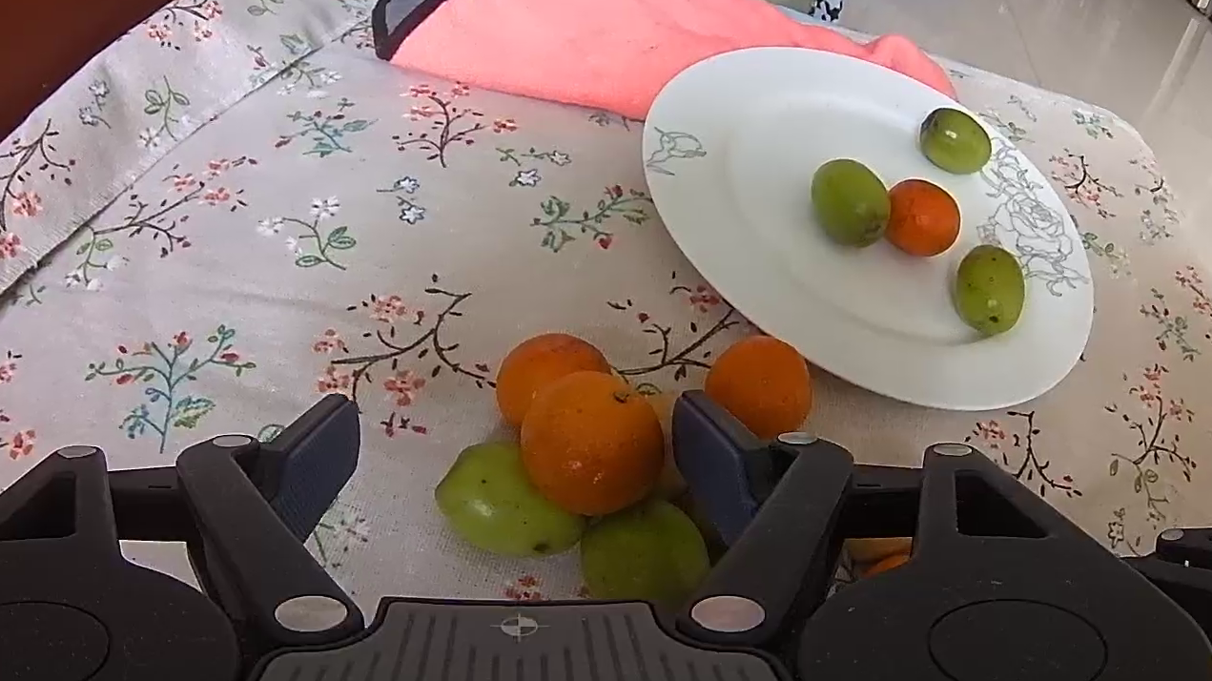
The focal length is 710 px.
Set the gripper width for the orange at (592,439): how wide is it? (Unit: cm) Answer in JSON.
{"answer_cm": 3.1}
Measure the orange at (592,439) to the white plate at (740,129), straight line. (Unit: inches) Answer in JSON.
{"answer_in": 7.2}
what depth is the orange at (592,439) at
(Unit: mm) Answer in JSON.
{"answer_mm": 148}
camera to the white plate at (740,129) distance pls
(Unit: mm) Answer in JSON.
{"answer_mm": 289}
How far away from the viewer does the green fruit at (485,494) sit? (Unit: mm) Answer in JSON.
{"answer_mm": 157}
